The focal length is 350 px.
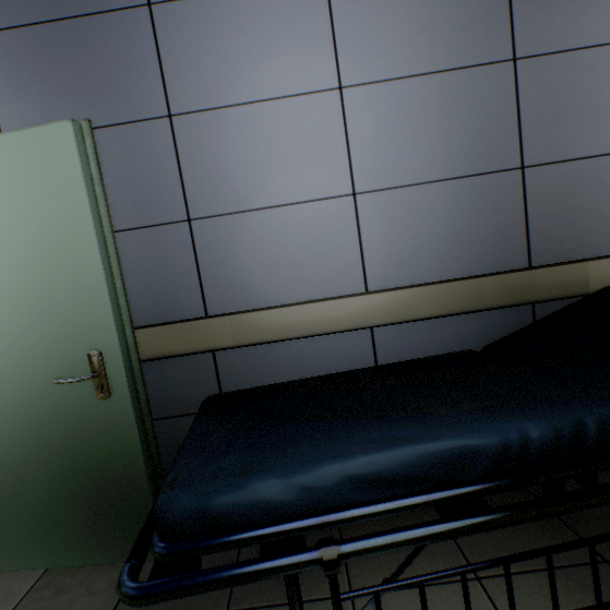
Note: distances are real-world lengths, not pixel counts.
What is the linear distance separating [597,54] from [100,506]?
3150mm

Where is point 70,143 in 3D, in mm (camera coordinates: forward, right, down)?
(1439, -979, -669)

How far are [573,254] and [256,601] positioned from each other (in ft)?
7.02

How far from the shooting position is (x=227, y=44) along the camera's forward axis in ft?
5.39

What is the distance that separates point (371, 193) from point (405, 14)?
805 millimetres

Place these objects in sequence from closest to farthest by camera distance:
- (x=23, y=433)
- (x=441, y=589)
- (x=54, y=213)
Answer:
(x=441, y=589) < (x=54, y=213) < (x=23, y=433)

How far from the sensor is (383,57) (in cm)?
167

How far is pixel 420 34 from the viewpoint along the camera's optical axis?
1672 mm

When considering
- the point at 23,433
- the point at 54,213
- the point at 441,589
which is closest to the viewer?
the point at 441,589

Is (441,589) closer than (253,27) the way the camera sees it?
Yes

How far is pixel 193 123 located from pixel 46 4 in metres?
0.84

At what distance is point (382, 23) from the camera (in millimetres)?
1662

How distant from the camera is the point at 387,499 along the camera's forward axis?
2.72ft

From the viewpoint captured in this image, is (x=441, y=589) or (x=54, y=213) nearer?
(x=441, y=589)

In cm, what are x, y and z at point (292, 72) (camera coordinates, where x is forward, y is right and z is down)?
(166, -6, -108)

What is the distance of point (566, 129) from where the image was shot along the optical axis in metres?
1.73

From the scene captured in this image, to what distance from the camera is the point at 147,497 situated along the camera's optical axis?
1.58 m

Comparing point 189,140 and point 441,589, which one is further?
point 189,140

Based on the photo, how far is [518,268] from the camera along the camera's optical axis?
1732 millimetres

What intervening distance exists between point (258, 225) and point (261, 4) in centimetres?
99

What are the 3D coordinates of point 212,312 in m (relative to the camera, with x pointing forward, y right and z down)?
(1.75, -0.47, 0.04)

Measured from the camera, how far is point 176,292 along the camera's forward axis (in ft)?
5.68

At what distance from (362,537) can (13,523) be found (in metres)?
1.85
